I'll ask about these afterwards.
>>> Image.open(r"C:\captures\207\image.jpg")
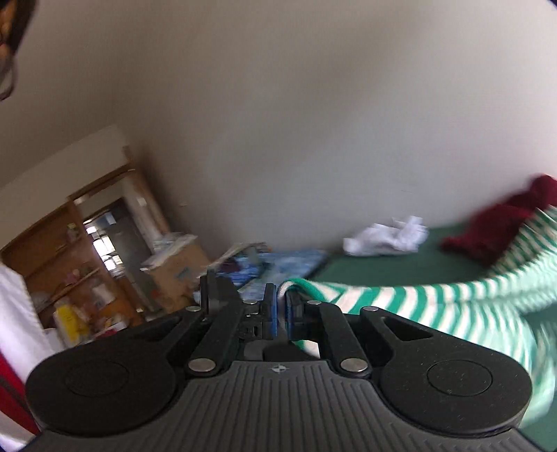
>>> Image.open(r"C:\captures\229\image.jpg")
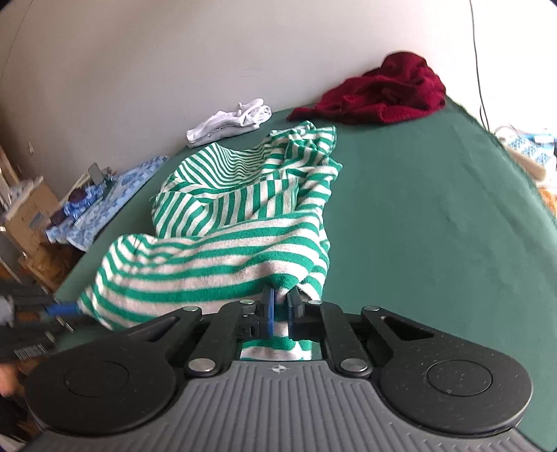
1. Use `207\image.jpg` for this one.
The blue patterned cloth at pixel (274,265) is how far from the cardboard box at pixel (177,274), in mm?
680 mm
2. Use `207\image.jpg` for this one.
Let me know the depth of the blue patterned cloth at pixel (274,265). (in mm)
1093 mm
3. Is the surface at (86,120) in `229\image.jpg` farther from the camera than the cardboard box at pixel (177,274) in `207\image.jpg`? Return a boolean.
False
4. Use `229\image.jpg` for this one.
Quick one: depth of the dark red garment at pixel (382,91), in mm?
441 mm
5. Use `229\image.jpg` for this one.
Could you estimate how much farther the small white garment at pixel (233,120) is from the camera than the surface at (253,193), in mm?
305 mm
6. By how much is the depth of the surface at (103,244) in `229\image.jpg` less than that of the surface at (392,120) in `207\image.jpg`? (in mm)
163 mm
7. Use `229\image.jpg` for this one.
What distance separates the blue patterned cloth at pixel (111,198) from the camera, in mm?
738 mm
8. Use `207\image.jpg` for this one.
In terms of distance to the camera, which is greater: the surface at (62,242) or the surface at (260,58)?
The surface at (62,242)
